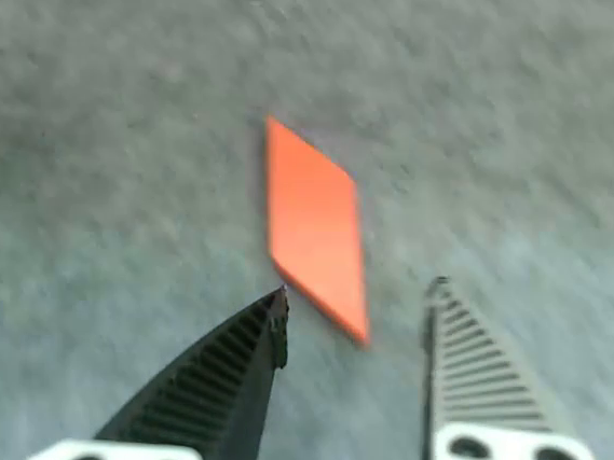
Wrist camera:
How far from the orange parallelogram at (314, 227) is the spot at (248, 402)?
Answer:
That's roughly 6.4 centimeters.
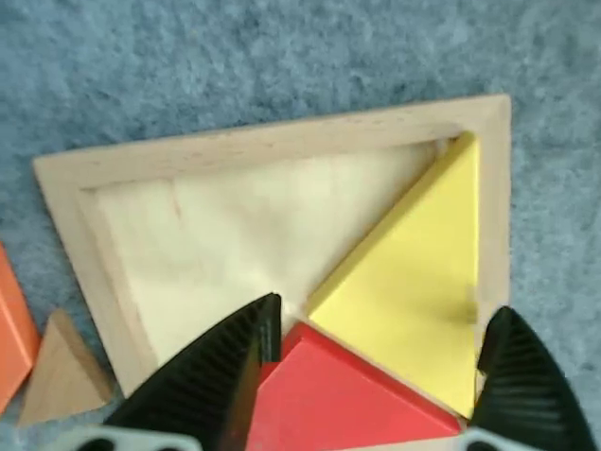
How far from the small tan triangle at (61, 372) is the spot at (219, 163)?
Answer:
That's roughly 8.2 centimeters.
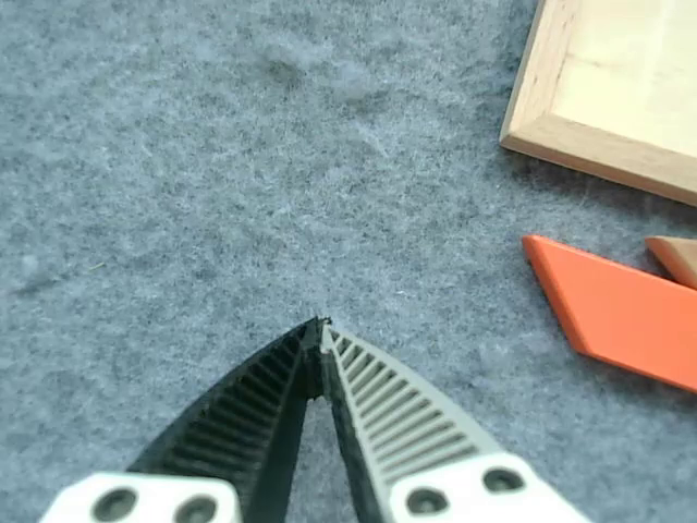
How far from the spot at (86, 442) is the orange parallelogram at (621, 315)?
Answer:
That's roughly 14.4 centimeters.
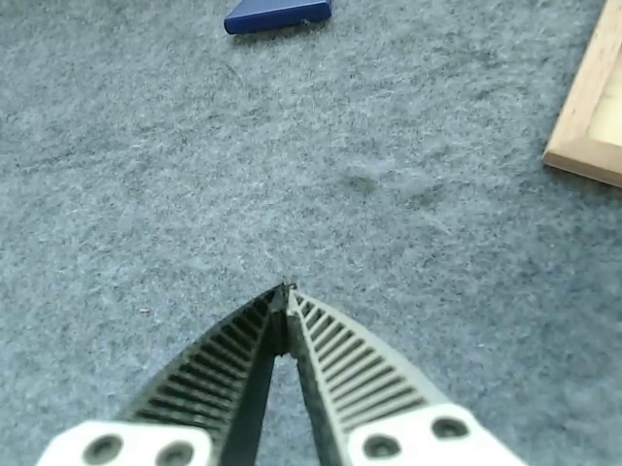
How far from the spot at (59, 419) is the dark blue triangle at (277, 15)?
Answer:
That's roughly 18.6 centimeters.
